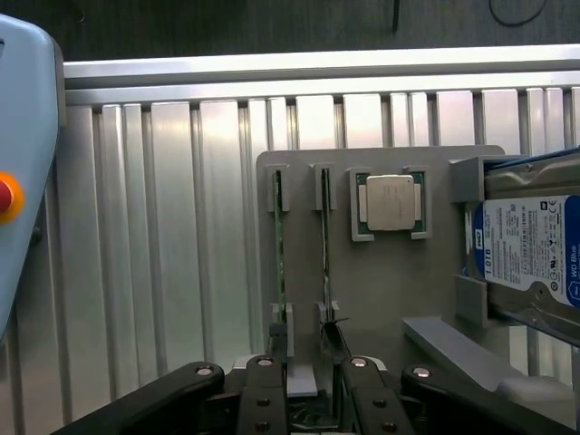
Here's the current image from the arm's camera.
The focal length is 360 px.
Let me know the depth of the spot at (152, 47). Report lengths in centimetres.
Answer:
around 113.3 cm
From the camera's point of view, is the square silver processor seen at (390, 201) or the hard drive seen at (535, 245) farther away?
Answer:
the square silver processor
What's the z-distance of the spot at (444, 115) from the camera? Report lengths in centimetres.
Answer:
around 30.2 cm
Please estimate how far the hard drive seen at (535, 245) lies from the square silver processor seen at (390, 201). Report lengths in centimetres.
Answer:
around 10.0 cm
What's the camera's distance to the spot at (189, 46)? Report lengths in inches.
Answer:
around 44.8 in
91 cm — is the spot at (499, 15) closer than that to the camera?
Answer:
no
